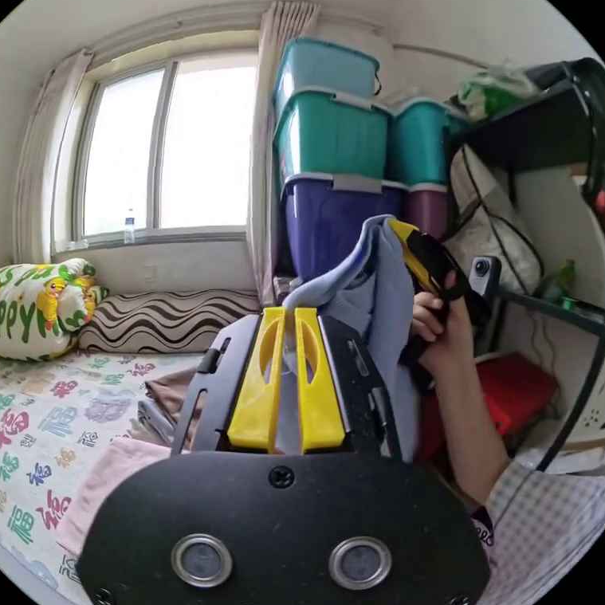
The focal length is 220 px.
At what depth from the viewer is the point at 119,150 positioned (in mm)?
1190

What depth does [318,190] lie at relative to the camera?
74.7 centimetres

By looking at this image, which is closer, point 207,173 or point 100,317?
point 100,317

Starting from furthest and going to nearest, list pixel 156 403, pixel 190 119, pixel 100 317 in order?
pixel 190 119, pixel 100 317, pixel 156 403

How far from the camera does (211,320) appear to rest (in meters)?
1.14

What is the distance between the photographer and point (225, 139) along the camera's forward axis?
4.500 ft

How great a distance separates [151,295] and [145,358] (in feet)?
1.46

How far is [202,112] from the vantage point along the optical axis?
1.27 meters

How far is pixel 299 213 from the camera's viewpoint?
0.77 meters

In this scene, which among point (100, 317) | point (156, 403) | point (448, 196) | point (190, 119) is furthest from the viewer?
point (190, 119)

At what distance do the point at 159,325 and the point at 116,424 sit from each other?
0.62 m

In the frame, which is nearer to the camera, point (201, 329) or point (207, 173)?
point (201, 329)

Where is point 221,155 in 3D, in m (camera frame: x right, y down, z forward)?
(-0.591, -1.112, 1.401)

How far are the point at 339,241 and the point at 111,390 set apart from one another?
3.687ft

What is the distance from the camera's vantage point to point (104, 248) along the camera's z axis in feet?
3.85

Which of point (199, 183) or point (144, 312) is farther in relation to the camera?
point (199, 183)

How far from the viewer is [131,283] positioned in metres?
1.27

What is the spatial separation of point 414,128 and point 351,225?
54.8cm

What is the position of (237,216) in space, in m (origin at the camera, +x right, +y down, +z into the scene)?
(-0.477, -0.636, 1.536)

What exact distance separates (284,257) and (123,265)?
1147 mm

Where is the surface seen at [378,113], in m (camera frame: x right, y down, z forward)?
(0.335, -0.794, 0.719)

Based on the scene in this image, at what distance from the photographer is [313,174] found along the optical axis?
0.72 meters

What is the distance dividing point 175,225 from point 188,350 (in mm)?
1008
